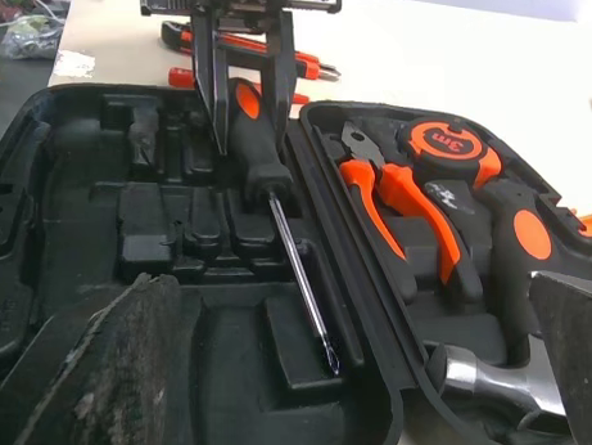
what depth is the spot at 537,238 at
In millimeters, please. 252 mm
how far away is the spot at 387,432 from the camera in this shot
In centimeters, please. 16.6 cm
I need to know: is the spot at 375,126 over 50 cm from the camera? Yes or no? no
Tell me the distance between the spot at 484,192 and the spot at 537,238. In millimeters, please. 47 mm
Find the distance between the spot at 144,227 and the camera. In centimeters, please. 23.1 cm
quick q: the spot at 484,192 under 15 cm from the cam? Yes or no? no
